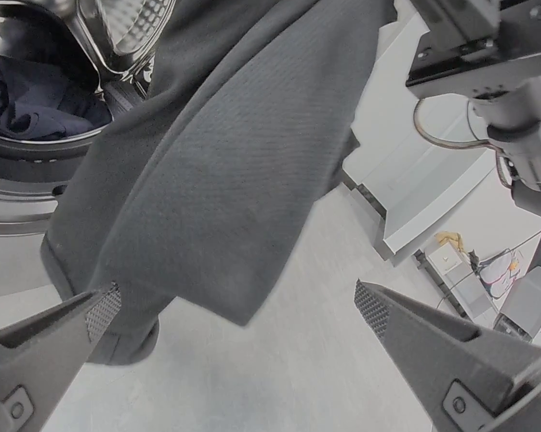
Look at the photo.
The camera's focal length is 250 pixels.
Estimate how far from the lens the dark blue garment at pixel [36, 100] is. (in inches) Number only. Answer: 9.7
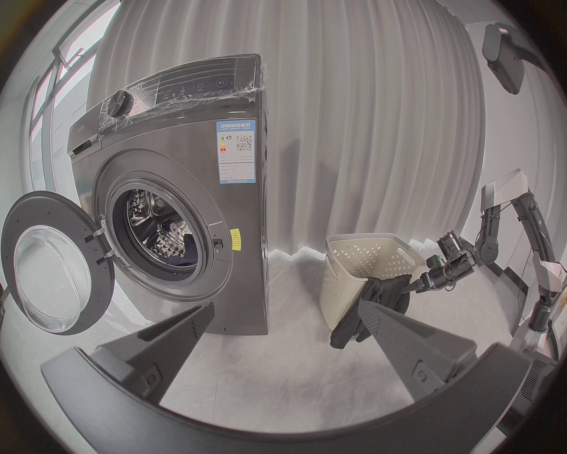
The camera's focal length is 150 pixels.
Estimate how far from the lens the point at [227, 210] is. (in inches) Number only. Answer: 11.6
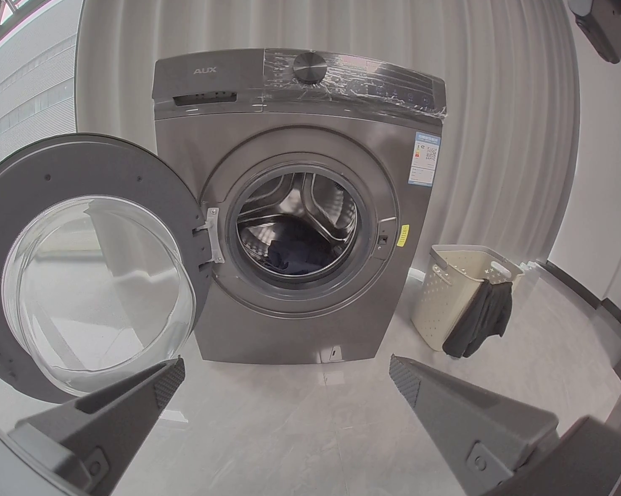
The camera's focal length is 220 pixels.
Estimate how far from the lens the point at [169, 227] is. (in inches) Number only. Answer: 12.7
